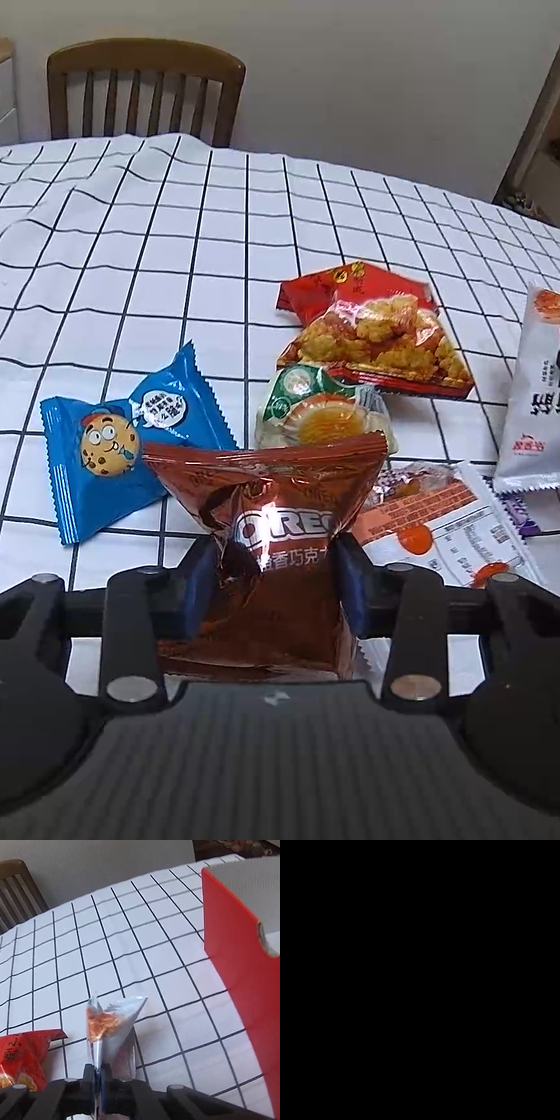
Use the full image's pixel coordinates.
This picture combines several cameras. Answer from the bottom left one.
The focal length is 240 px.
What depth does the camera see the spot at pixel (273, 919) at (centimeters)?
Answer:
25.6
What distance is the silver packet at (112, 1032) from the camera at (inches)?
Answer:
5.3
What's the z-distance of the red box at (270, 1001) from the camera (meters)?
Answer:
0.150
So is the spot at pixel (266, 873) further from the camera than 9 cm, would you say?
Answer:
Yes.
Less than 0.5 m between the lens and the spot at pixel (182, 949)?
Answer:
Yes.
